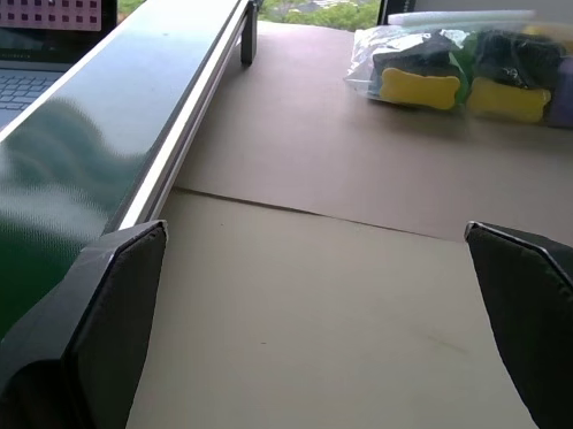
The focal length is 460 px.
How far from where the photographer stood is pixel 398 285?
0.252 meters

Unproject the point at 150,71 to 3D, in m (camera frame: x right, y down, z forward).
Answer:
(-0.086, -0.090, 0.282)

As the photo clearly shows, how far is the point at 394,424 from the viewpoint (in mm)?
187

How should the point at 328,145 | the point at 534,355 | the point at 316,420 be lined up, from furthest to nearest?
the point at 328,145 > the point at 316,420 > the point at 534,355

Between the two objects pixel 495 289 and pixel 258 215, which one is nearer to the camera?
pixel 495 289

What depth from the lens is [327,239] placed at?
0.277m

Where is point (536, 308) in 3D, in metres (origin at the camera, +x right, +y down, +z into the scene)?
(0.043, 0.016, 0.078)

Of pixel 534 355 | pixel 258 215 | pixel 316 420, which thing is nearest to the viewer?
pixel 534 355

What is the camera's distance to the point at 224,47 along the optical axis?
0.329 meters

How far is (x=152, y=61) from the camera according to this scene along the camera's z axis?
0.966 ft

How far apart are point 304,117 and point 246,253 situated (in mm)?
179

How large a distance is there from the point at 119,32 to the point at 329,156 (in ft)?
0.622

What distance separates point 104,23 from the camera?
0.440 metres

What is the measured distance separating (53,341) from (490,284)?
0.082 meters

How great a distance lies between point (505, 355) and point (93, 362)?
2.93 inches

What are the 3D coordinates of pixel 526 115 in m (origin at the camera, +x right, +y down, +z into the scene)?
(0.220, -0.091, 0.416)

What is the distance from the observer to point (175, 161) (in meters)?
0.229

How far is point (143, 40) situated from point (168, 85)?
0.272ft

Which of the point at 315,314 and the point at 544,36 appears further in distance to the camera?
the point at 544,36

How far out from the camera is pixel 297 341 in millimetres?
217

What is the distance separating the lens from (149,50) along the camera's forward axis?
0.311m

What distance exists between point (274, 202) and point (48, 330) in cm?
24.1

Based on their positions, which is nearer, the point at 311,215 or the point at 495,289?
the point at 495,289
